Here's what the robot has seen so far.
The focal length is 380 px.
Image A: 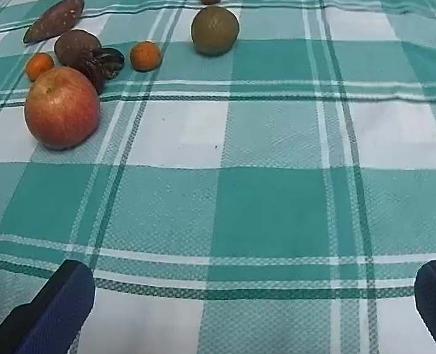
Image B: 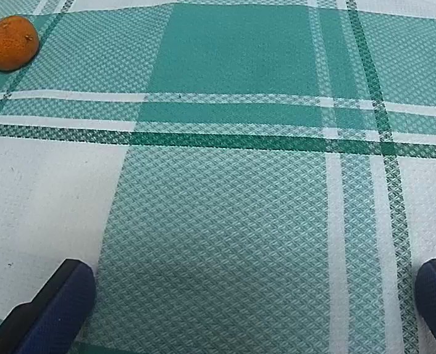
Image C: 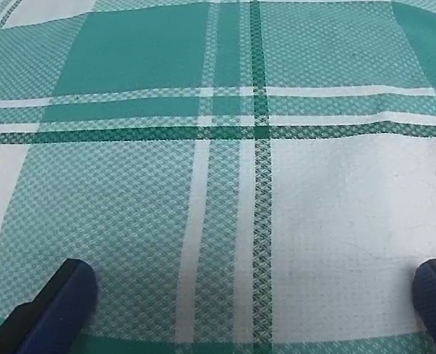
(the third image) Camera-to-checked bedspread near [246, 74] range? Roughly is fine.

16 cm

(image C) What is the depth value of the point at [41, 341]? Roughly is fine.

8 cm

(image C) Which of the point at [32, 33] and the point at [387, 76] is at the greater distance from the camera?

the point at [32, 33]

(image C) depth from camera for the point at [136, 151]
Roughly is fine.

15 cm

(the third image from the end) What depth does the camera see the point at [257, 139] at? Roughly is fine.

29 cm

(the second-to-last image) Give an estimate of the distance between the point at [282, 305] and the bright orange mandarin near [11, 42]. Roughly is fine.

18 cm

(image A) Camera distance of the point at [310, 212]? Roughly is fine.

25 cm

